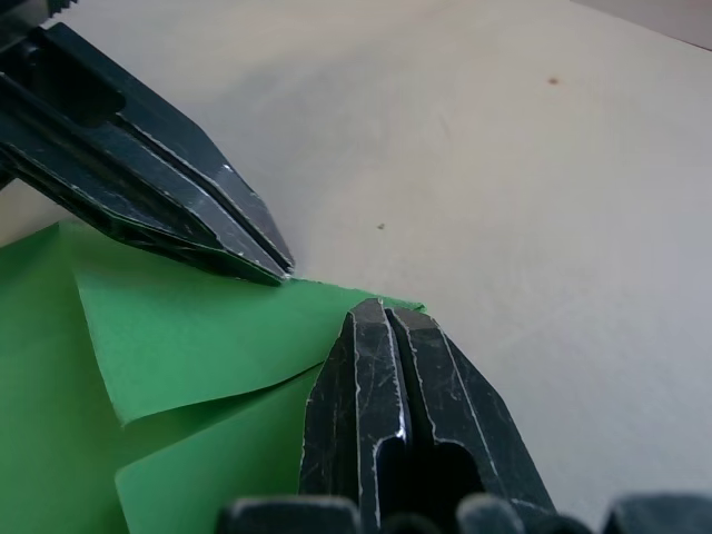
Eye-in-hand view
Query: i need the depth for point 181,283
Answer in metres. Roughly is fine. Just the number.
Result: 0.11
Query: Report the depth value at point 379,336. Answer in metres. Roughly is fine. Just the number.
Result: 0.07
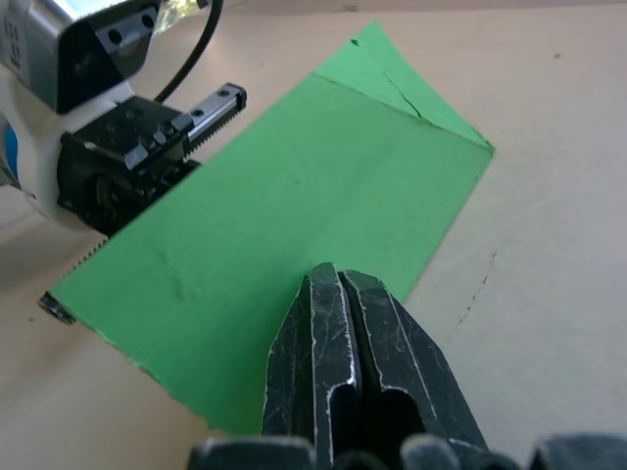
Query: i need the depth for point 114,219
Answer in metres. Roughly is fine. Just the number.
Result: 0.16
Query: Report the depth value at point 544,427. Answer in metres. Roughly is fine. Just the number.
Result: 0.08
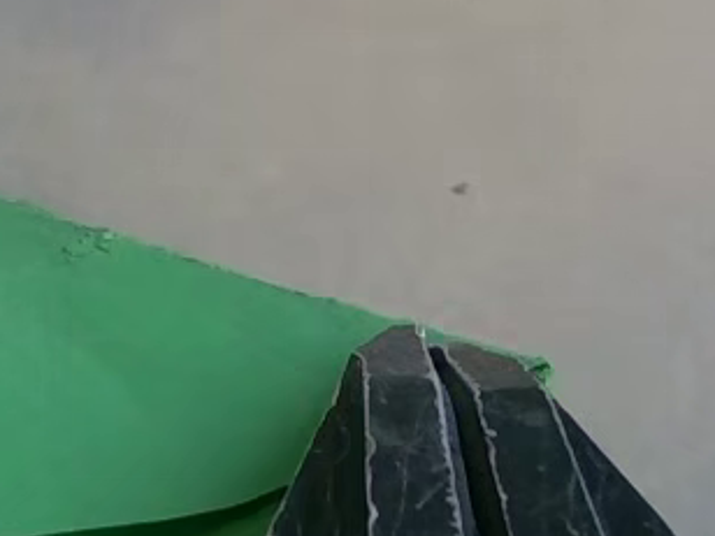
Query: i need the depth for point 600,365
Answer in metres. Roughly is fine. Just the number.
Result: 0.10
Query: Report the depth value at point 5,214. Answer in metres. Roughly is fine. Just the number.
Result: 0.12
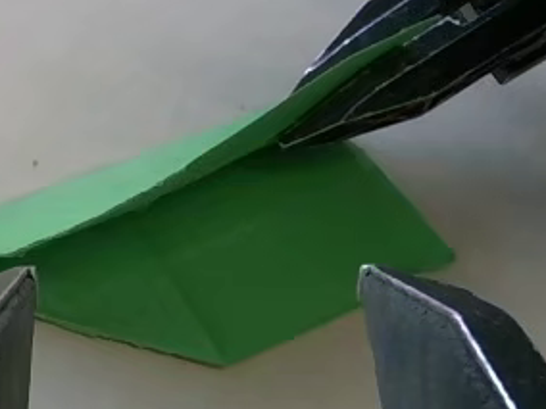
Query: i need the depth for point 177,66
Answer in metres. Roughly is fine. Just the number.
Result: 0.23
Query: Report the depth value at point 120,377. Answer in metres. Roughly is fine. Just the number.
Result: 0.17
